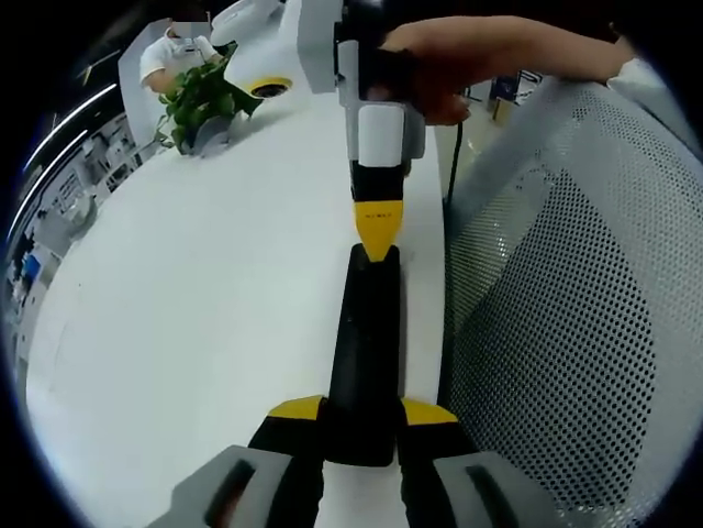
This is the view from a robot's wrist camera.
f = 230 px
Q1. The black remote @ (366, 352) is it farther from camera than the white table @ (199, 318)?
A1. No

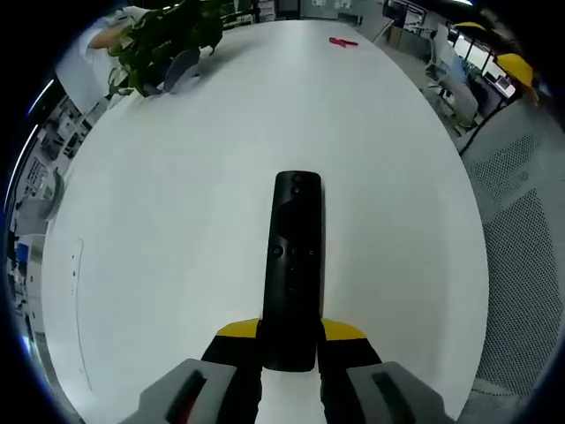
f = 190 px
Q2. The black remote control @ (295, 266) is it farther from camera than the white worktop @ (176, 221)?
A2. No

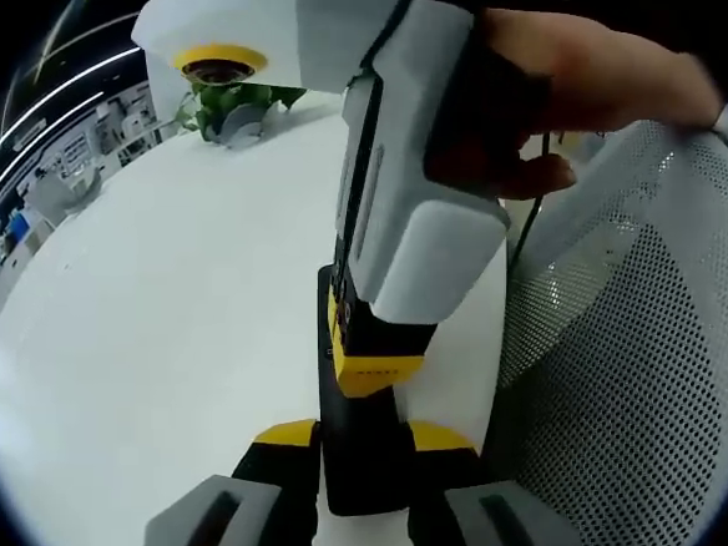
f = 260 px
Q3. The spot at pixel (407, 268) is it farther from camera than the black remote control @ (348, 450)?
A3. No

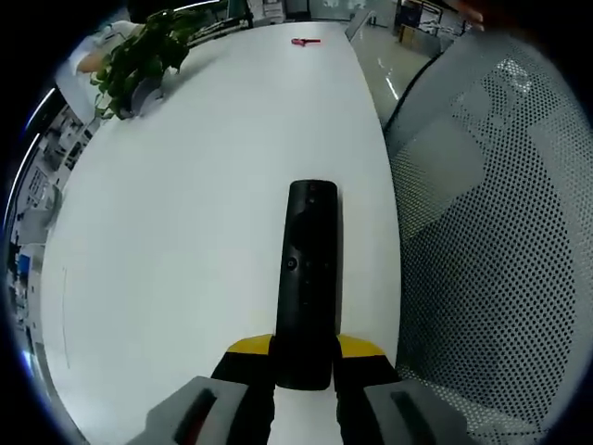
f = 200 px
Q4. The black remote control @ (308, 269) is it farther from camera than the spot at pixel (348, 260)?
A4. No

